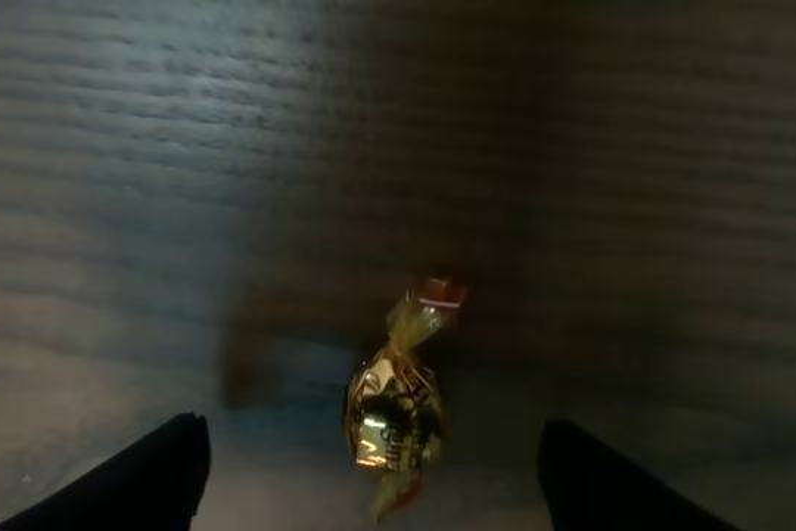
What translation, sideways and vertical only, points the jaws at the gold candy? 0.3 centimetres right and 0.6 centimetres up
